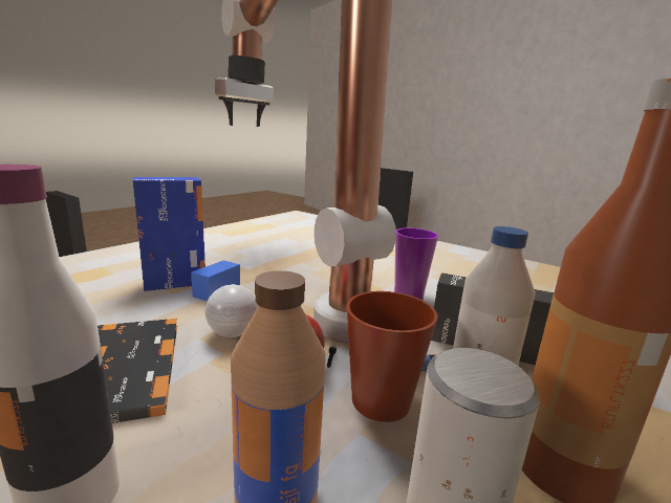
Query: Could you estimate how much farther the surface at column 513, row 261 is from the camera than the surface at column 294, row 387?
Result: 122 millimeters
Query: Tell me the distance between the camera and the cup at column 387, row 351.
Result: 324 millimeters
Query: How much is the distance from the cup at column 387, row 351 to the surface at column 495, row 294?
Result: 110 millimeters
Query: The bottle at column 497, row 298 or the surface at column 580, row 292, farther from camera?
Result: The bottle at column 497, row 298
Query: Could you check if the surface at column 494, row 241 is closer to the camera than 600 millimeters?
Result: Yes
